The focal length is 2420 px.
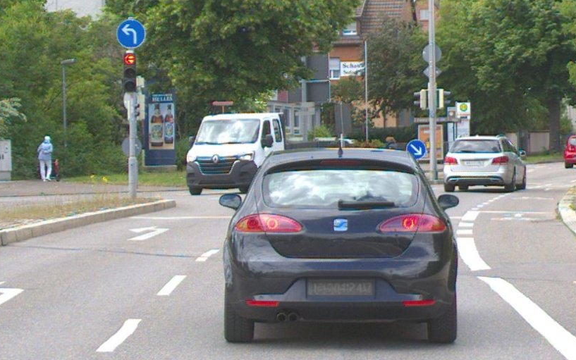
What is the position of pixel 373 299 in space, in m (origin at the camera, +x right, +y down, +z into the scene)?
(0.59, 0.82, 16.81)

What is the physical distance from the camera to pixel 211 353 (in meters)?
17.6

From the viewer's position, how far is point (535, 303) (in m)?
23.0

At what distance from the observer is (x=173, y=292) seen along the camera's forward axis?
24255mm

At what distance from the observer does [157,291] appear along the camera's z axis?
958 inches

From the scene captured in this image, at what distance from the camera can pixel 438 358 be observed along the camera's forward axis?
1718 centimetres

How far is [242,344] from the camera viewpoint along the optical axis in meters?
17.7

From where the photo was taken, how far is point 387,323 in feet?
54.9

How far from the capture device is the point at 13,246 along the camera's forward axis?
32173 millimetres

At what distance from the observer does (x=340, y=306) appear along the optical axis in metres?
16.7
